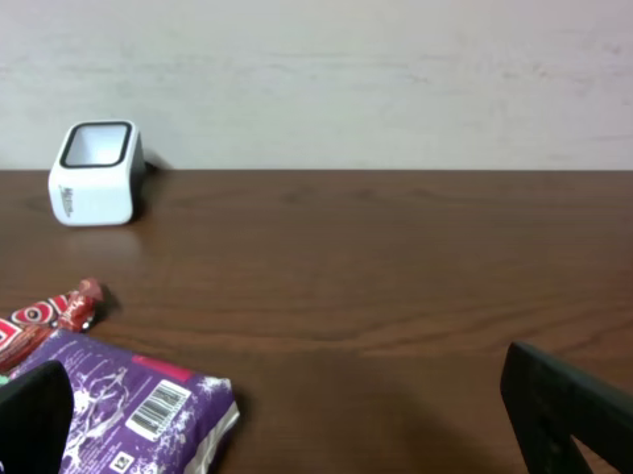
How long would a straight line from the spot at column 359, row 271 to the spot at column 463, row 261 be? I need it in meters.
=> Estimated: 0.103m.
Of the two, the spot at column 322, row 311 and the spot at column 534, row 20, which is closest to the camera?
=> The spot at column 322, row 311, by the look of it.
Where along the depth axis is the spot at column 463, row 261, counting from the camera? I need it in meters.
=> 0.426m, roughly.
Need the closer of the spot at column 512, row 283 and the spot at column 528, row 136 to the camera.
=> The spot at column 512, row 283 sits closer.
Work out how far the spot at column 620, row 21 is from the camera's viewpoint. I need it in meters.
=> I'd estimate 0.535m.
